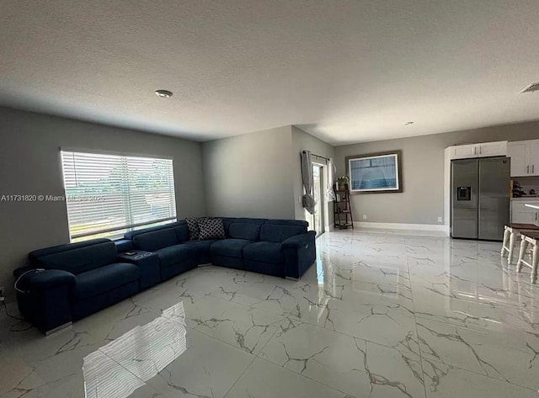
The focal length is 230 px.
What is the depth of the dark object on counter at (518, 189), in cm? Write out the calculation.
Endpoints: (515, 180), (515, 197)
True span ~ 37.1 cm
Span in pixels = 197 - 180 = 17 px
Distance from the camera = focal length * true span / span in pixels = 230 * 37.1 / 17 = 501.9 cm
